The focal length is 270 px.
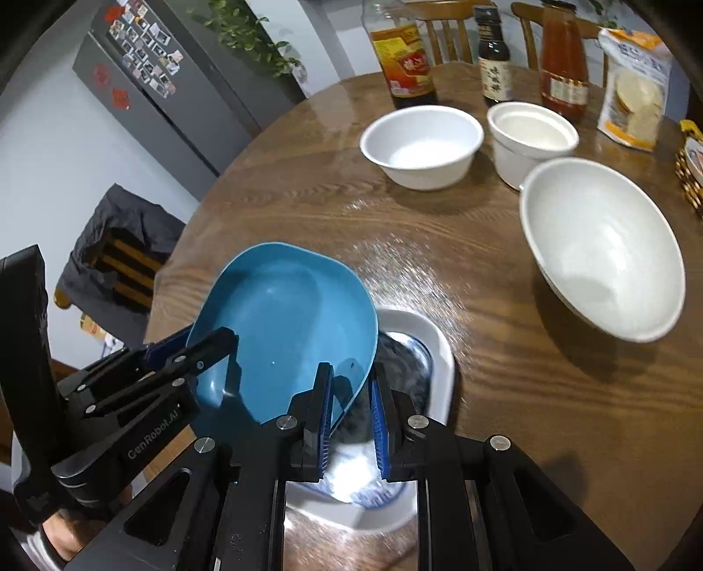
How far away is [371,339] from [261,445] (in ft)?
0.24

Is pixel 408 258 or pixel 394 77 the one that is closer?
pixel 408 258

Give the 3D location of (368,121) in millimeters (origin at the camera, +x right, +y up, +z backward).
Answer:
(29, 263, -334)

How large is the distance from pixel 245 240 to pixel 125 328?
0.69m

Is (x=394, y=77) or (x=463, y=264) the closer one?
(x=463, y=264)

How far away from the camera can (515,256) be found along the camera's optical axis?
0.18 metres

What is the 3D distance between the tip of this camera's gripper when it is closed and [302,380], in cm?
2.9

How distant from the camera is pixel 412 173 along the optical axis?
20.0 centimetres

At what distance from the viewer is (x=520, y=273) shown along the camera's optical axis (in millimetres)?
174

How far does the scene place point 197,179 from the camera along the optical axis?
1360mm

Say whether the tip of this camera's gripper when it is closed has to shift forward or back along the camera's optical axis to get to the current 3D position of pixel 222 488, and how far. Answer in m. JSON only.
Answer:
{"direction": "back", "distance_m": 0.073}

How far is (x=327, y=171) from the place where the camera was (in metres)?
0.31

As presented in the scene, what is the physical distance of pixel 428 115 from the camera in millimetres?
228

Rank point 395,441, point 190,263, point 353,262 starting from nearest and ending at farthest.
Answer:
1. point 395,441
2. point 353,262
3. point 190,263

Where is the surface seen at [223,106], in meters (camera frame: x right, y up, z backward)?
(-0.512, 0.795, -0.808)

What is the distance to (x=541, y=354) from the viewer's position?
0.15 metres

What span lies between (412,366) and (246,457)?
13.0cm

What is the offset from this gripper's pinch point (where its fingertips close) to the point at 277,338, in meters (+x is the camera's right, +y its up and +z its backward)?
(-0.043, 0.014, -0.026)

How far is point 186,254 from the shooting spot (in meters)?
0.35

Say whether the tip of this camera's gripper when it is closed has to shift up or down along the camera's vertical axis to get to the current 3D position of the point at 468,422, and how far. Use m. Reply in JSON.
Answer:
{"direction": "down", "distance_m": 0.041}

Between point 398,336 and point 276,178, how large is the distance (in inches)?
11.29

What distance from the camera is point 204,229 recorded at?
361 mm

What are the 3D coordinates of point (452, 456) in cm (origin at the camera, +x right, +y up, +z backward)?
(2.8, -4.2, -6.1)

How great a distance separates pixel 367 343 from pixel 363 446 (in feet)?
0.28

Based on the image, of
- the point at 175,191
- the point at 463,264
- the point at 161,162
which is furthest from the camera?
the point at 175,191

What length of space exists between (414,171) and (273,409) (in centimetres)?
19.8

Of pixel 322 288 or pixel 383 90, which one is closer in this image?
pixel 322 288
